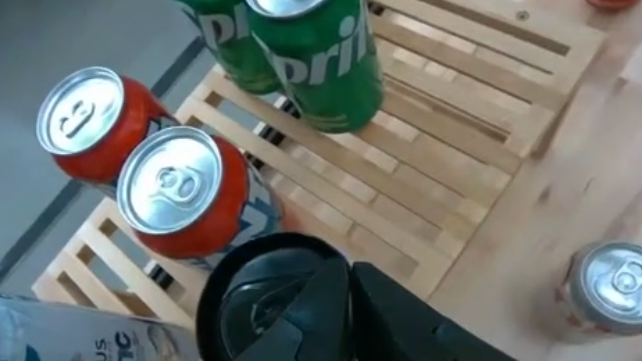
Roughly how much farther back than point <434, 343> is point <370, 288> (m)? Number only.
0.023

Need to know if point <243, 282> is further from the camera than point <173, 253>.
Nope.

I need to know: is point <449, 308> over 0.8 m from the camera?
Nope.

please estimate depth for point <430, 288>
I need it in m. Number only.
0.276

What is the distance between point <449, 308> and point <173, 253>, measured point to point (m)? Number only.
0.305

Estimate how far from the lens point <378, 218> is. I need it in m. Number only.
0.301

